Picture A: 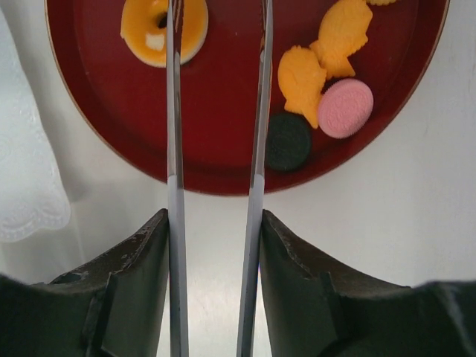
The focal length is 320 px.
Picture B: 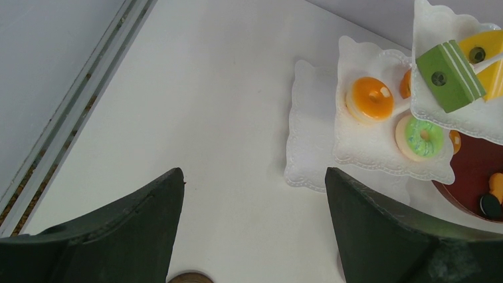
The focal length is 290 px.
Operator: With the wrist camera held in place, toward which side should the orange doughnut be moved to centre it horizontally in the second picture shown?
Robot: left
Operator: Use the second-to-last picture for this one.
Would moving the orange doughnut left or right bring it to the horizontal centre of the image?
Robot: right
